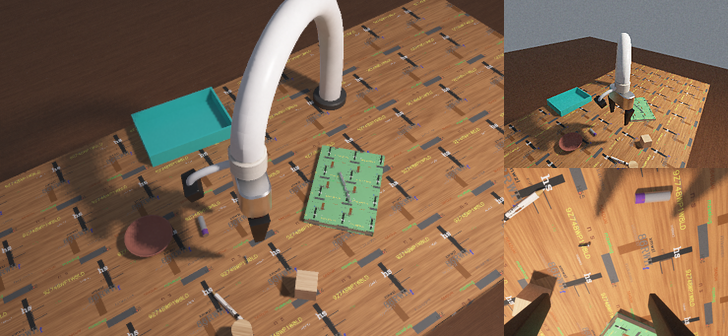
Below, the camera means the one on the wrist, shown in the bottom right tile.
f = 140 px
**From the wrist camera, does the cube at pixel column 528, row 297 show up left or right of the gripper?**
left

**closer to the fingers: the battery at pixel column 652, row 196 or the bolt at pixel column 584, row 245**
the bolt

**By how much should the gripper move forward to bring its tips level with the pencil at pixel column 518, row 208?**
about 10.0 centimeters

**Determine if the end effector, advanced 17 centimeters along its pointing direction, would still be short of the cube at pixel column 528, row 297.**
no

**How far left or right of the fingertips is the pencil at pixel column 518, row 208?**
left by 12.5 centimeters

